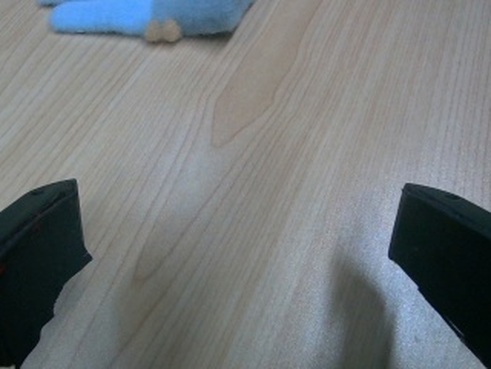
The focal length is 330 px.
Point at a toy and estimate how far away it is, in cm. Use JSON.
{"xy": [158, 19], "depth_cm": 16.3}
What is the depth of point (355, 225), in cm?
11.4
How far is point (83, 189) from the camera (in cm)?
12.9
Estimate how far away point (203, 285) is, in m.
0.11
